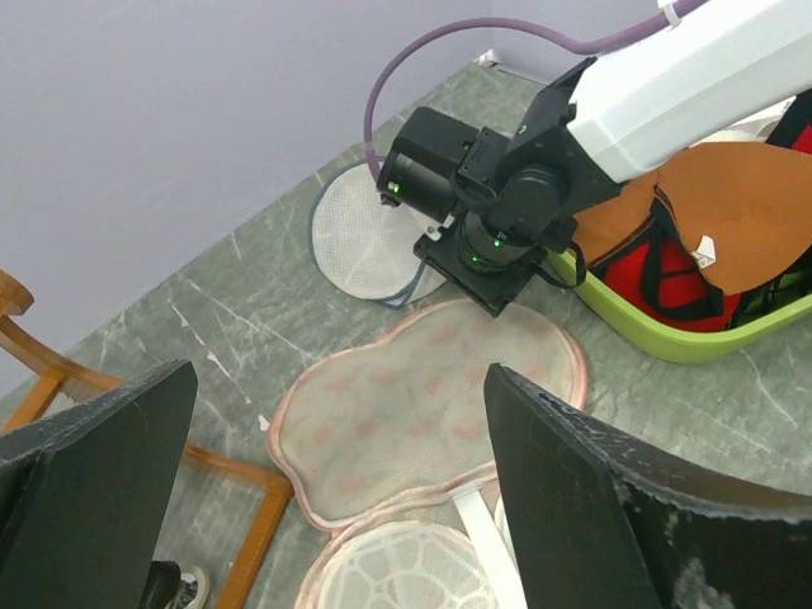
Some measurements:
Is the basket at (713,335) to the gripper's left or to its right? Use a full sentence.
The side of the gripper that the basket at (713,335) is on is the right.

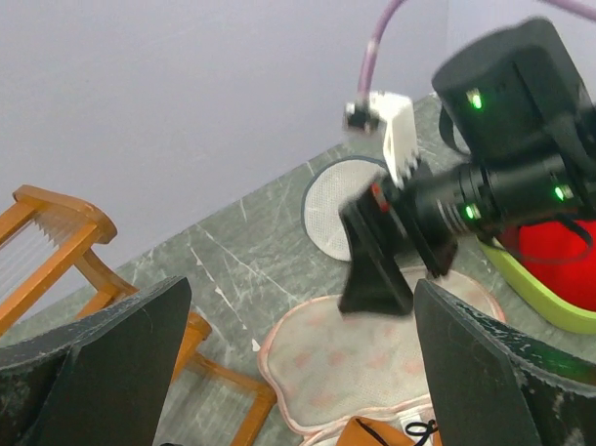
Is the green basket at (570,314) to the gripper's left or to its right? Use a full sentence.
The side of the gripper that the green basket at (570,314) is on is the right.

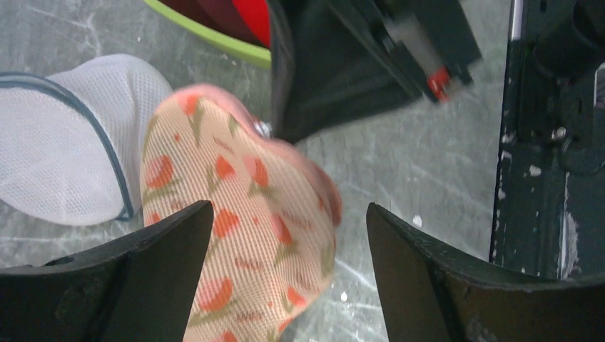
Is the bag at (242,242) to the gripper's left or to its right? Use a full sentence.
The side of the gripper that the bag at (242,242) is on is the left.

